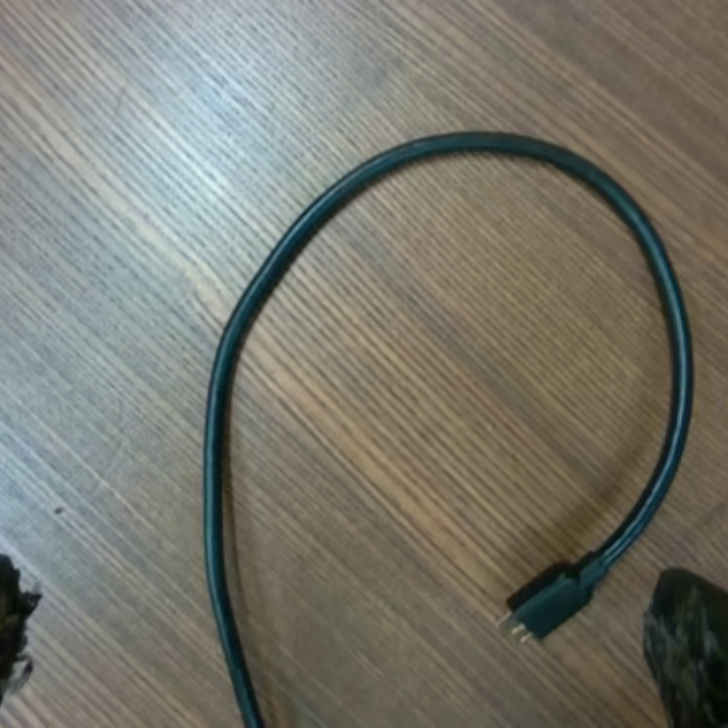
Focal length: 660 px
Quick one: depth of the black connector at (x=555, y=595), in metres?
Depth: 0.190 metres.

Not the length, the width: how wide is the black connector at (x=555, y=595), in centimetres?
That'd be about 1.4 centimetres.

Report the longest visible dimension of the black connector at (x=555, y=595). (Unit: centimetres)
About 3.5 centimetres.

